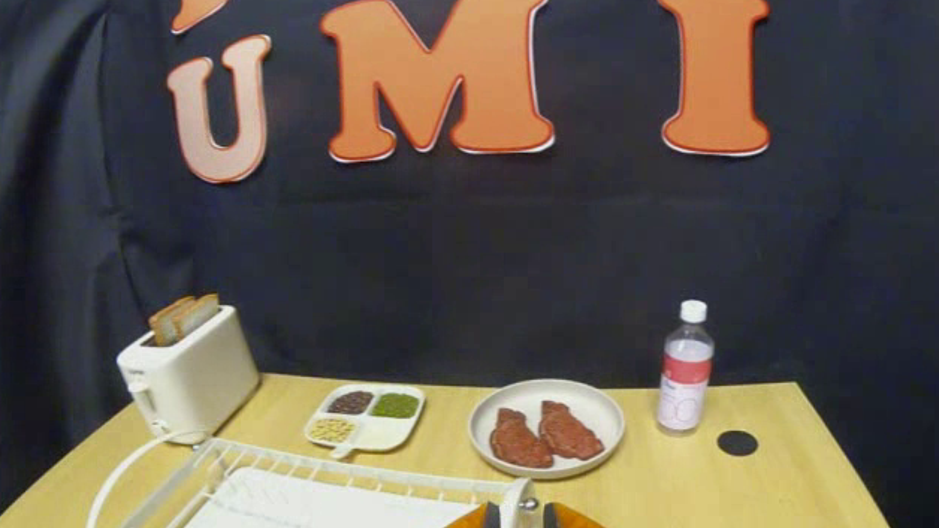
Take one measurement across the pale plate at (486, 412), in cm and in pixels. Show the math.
Physical size ≈ 18.9 cm
Edges: (470, 429), (624, 429)
Size in pixels = 624 - 470 = 154 px
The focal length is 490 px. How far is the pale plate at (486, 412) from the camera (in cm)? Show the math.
Distance = focal length * physical size / size in pixels = 490 * 18.9 / 154 = 60.1 cm
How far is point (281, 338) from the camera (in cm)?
86.1
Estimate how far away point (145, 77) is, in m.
0.672
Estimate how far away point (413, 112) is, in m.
0.631
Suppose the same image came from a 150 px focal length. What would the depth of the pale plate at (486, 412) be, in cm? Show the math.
Distance = focal length * physical size / size in pixels = 150 * 18.9 / 154 = 18.4 cm
